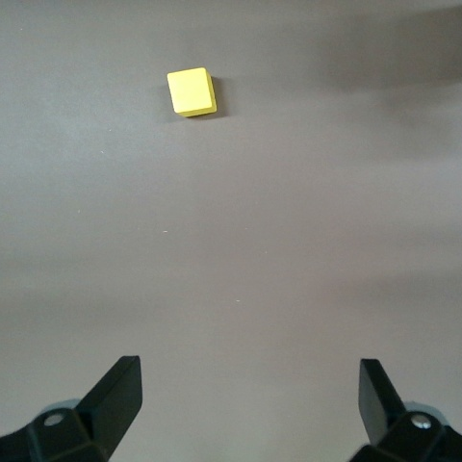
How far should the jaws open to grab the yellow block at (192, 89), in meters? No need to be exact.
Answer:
0.05 m.
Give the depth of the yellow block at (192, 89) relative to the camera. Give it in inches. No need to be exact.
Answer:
19 in.
